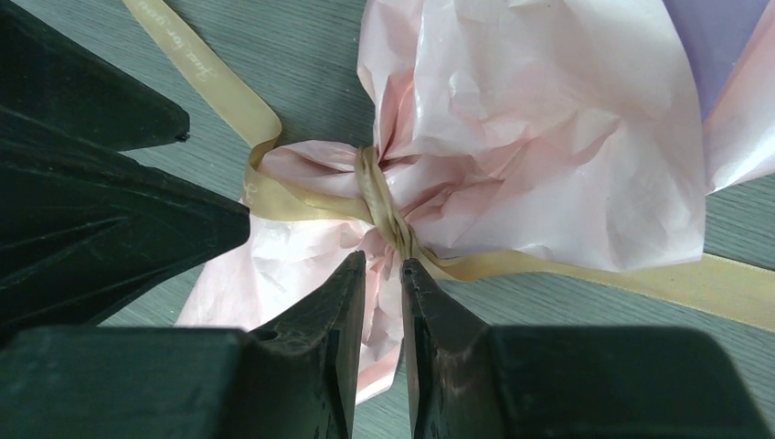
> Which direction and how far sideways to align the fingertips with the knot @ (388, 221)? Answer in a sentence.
The side-to-side move that centers the gripper on the knot @ (388, 221) is 0.1in right.
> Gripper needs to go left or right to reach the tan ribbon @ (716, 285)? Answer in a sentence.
For alignment with the tan ribbon @ (716, 285), the direction of travel is right.
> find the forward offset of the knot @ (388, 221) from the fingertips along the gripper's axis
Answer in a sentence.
For the fingertips to be even with the knot @ (388, 221), the arm must advance 0.6in.
